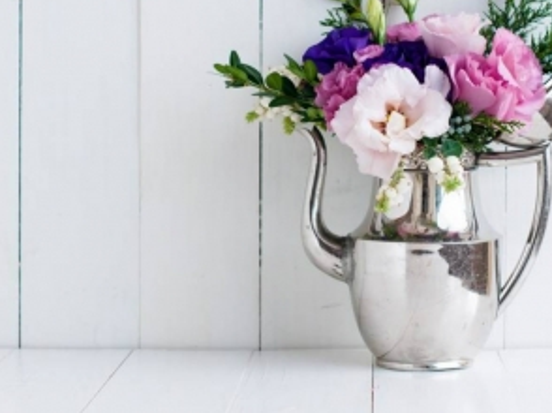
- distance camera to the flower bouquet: 1.41 meters.
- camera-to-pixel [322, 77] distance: 1.46 meters.
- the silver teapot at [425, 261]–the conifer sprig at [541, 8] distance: 0.25 meters.
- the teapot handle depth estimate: 1.51 meters.
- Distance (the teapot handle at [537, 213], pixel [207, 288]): 0.28 meters.
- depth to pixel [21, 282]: 1.59 meters.
